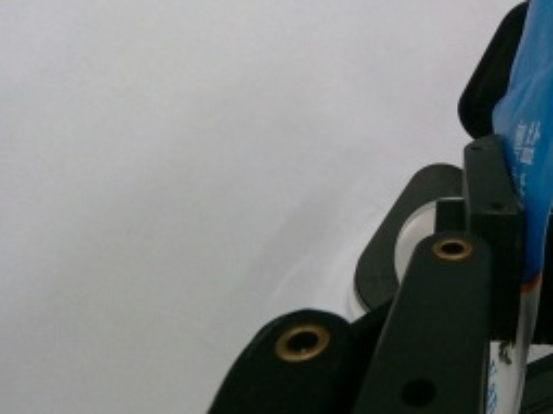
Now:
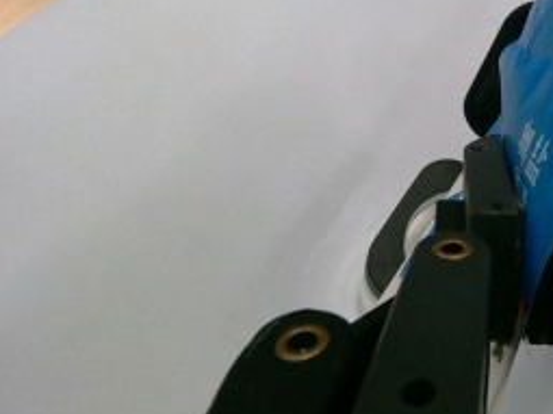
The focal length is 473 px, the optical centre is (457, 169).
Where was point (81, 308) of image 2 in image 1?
[54, 320]
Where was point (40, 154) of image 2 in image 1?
[6, 154]
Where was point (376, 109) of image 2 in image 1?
[367, 103]
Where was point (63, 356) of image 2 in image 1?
[35, 371]
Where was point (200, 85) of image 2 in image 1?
[180, 78]
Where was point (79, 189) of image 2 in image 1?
[49, 191]
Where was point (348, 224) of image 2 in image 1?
[337, 225]
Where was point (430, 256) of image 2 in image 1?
on the gripper
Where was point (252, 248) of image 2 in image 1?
[237, 252]
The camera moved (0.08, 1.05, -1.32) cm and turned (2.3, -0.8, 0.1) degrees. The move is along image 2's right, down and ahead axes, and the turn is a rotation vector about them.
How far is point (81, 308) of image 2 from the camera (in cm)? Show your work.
Match in image 1: (54, 320)
Lens distortion: small
Corrected for the turn = (54, 320) rotated by (-2.3, 0.8, -0.1) degrees = (60, 340)
Disparity in y = 340 - 308 = 32 px
Pixels from centre = 340 - 169 = 171 px
Depth = (focal length * move down - pixels from centre * move ahead) / disparity = (473 * 1.05 - 171 * (-1.32)) / 32 = (496.65 - (-225.72)) / 32 = 722.37 / 32 = 22.6 cm
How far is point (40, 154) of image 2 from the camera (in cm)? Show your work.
Match in image 1: (6, 154)
Lens distortion: too large to triangulate
Depth by eye ~ 26.0 cm
